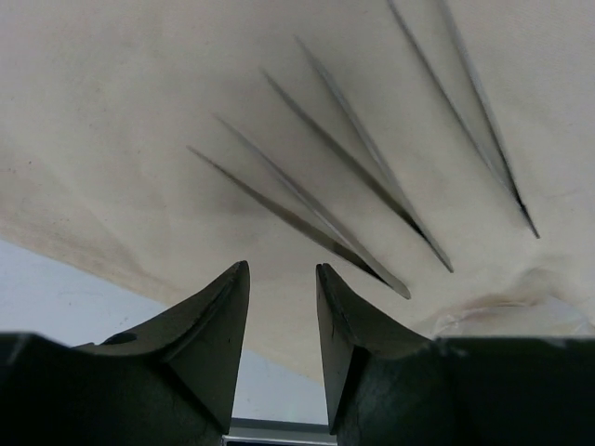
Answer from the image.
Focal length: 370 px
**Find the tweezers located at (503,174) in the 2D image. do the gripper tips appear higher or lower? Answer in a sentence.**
The gripper tips are lower in the 2D image.

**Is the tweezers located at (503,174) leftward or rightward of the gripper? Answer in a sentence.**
From the hand's current position, the tweezers located at (503,174) are to the right.

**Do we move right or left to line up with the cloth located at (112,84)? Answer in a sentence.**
With the gripper as reference, the cloth sits to the left.

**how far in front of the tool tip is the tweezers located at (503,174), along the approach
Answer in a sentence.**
The tweezers located at (503,174) lie ahead of the gripper tips, along the gripper axis, by 3.3 cm.

